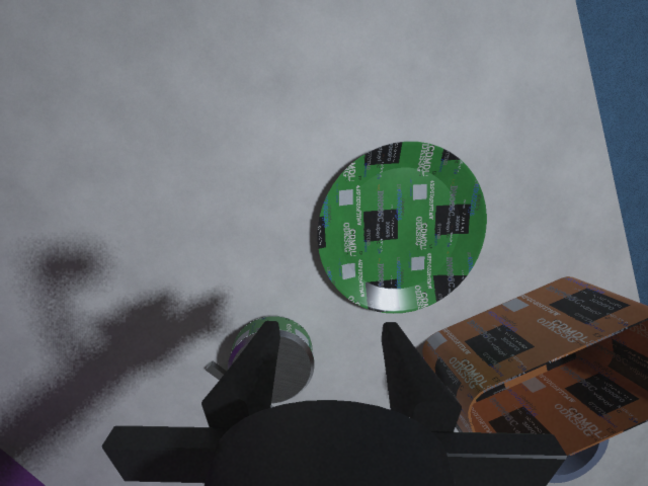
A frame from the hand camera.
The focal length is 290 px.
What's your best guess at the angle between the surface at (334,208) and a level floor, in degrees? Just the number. 23
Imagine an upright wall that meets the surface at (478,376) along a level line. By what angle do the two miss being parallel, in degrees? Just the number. 0
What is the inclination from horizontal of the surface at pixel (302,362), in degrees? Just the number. 0
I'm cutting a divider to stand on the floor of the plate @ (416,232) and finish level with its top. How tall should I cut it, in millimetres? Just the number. 10
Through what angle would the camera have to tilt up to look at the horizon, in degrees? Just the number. 74
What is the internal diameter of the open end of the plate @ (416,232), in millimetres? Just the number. 172
